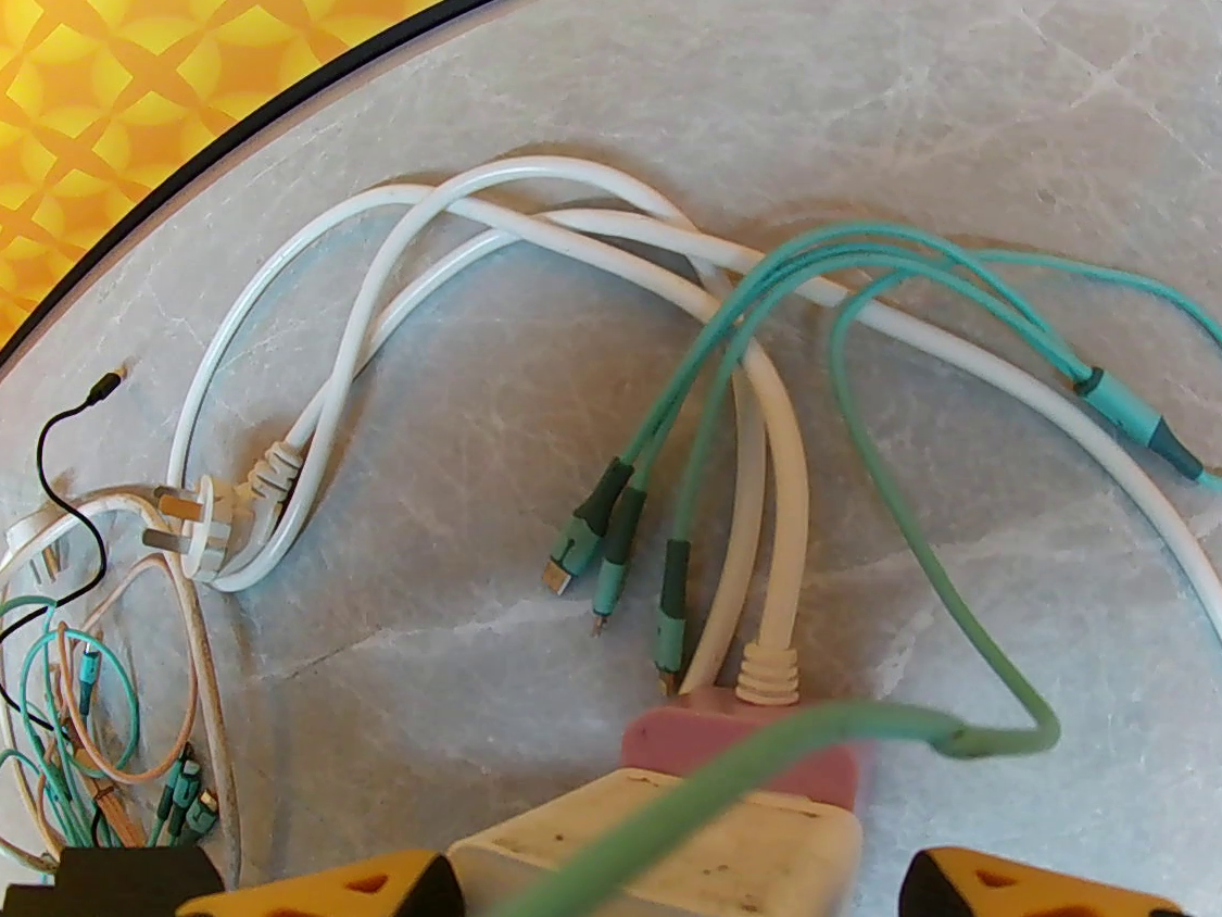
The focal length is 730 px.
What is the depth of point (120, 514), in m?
0.256
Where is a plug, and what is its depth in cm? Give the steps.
Pixel: (586, 528)
Edge pixels: (550, 589), (626, 464)
Apparent span = √((626 − 550)² + (589 − 464)²) = 146 px
Real span ≈ 3.8 cm
Depth = focal length × real span / apparent span = 730 × 3.8 / 146 = 19.0 cm
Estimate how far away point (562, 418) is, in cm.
19.8
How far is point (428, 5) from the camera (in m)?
0.257
